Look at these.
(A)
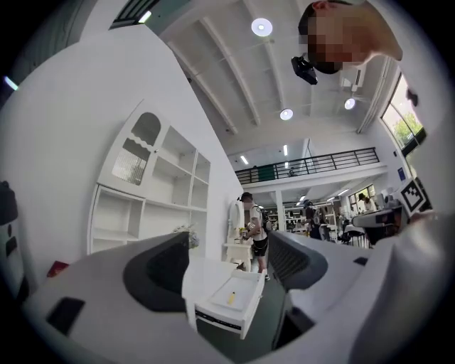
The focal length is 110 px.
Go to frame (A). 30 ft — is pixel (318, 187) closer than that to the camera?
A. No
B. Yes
B. Yes
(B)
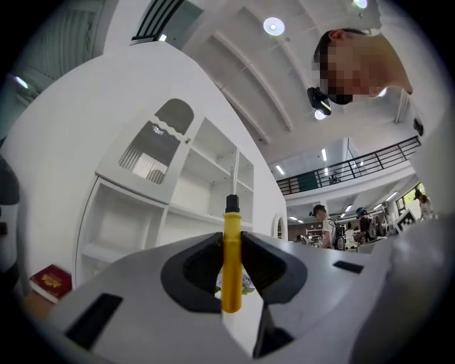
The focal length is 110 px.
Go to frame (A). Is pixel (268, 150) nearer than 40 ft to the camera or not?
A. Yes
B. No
A. Yes
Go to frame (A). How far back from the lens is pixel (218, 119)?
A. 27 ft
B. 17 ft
B. 17 ft
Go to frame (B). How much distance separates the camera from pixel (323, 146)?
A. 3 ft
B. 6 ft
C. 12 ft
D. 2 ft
C. 12 ft
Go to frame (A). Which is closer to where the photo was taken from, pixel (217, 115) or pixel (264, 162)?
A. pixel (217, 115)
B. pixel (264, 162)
A. pixel (217, 115)
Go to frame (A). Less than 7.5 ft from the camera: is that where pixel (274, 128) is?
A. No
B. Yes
A. No
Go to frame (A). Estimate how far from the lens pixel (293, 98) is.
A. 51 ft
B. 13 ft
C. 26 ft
B. 13 ft
